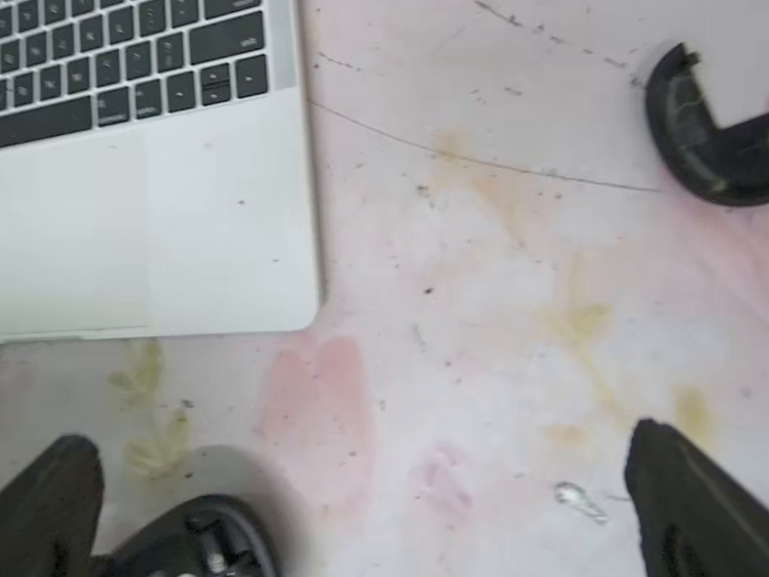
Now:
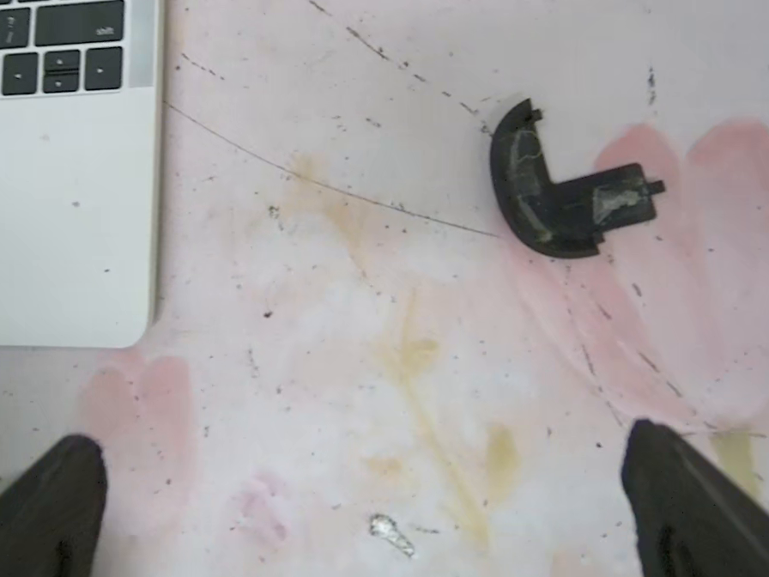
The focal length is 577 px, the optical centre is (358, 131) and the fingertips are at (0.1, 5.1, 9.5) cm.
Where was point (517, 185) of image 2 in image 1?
[679, 136]
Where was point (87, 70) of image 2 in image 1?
[237, 80]
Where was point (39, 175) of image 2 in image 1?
[206, 180]
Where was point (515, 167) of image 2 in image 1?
[674, 117]
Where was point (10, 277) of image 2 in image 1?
[193, 274]
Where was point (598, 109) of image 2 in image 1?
[766, 42]
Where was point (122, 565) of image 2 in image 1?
[317, 532]
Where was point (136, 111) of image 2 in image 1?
[283, 111]
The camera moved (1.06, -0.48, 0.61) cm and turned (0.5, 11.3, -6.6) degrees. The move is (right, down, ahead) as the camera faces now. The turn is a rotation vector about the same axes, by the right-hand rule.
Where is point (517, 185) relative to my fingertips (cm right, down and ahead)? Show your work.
Same point in image 1: (679, 136)
Lens distortion: small
Corrected for the turn = (679, 136) rotated by (-0.5, -11.3, 6.6) degrees = (541, 168)
Disparity in x = 541 − 517 = 24 px
Pixels from centre = 541 − 358 = 183 px
Depth = (focal length × move right − pixels from centre × move ahead) / disparity = (577 × 1.06 − 183 × 0.61) / 24 = (611.62 − 111.63) / 24 = 499.99 / 24 = 20.8 cm
Right of the camera ≈ 5.7 cm
Down from the camera ≈ 1.8 cm
From the fingertips = (right, down, depth) − fingertips = (5.7, 1.8, 20.8) − (0.1, 5.1, 9.5) = (5.6, -3.3, 11.3) cm
Would the fingertips close on that exact spot? no
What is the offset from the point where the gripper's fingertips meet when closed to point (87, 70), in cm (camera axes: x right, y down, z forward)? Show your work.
Same point in image 1: (237, 80)
Lens distortion: small
Corrected for the turn = (237, 80) rotated by (-0.5, -11.3, 6.6) degrees = (119, 61)
Disparity in x = 119 − 87 = 32 px
Pixels from centre = 119 − 358 = -239 px
Depth = (focal length × move right − pixels from centre × move ahead) / disparity = (577 × 1.06 − (-239) × 0.61) / 32 = (611.62 − (-145.79)) / 32 = 757.41 / 32 = 23.7 cm
Right of the camera ≈ -11.1 cm
Down from the camera ≈ -2.3 cm
From the fingertips = (right, down, depth) − fingertips = (-11.1, -2.3, 23.7) − (0.1, 5.1, 9.5) = (-11.2, -7.4, 14.2) cm
Would the fingertips close on that exact spot? no
